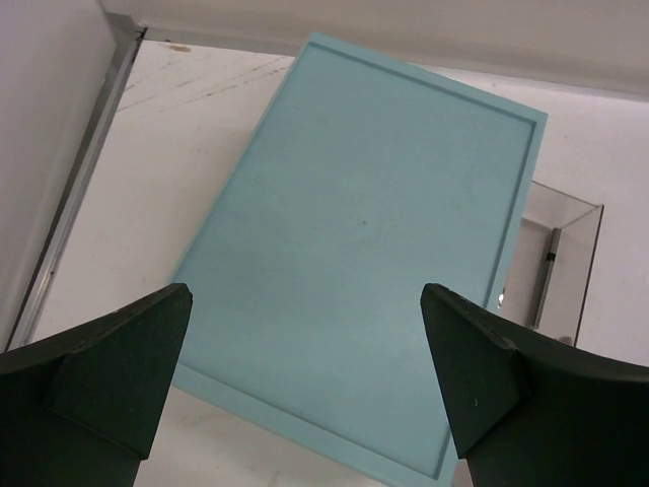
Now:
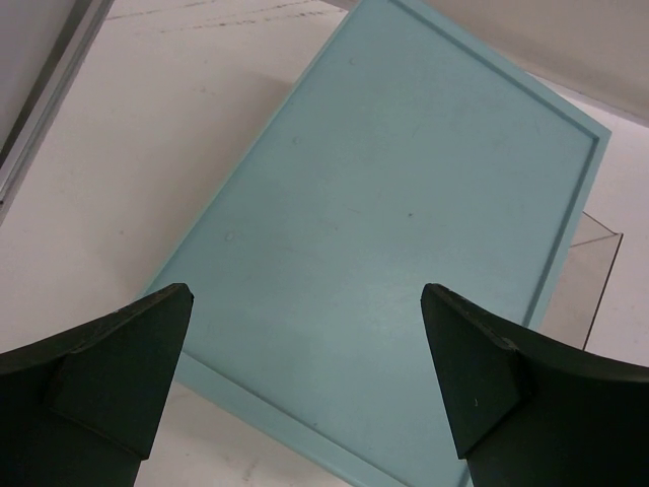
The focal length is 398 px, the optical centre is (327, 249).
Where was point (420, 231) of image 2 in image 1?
[372, 234]
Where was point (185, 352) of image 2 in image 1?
[180, 361]
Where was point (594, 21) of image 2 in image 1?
[540, 19]
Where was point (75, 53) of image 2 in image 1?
[97, 142]
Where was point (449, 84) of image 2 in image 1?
[385, 105]
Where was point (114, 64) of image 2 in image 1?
[126, 145]
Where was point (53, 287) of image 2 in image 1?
hidden
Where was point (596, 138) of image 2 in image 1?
[534, 123]
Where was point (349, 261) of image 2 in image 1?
[311, 268]
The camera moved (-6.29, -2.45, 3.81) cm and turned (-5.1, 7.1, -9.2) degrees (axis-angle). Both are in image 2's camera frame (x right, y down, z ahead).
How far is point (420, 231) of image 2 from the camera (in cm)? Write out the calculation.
Same point in image 1: (372, 234)
Lens distortion: small
Without the rotation = (372, 234) rotated by (5.1, -7.1, 9.2) degrees = (327, 202)
Parallax in x = 327 − 420 = -93 px
Pixels from centre = 327 − 327 = 0 px
Depth = (focal length × move right − pixels from centre × move ahead) / parallax = (398 × (-6.29) − 0 × 3.81) / (-93) = (-2503.42 − 0) / (-93) = -2503.42 / (-93) = 26.9 cm
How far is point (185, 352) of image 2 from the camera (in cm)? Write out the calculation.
Same point in image 1: (180, 361)
Lens distortion: small
Without the rotation = (180, 361) rotated by (5.1, -7.1, 9.2) degrees = (110, 299)
Parallax in x = 110 − 185 = -75 px
Pixels from centre = 110 − 327 = -217 px
Depth = (focal length × move right − pixels from centre × move ahead) / parallax = (398 × (-6.29) − (-217) × 3.81) / (-75) = (-2503.42 − (-826.77)) / (-75) = -1676.65 / (-75) = 22.4 cm
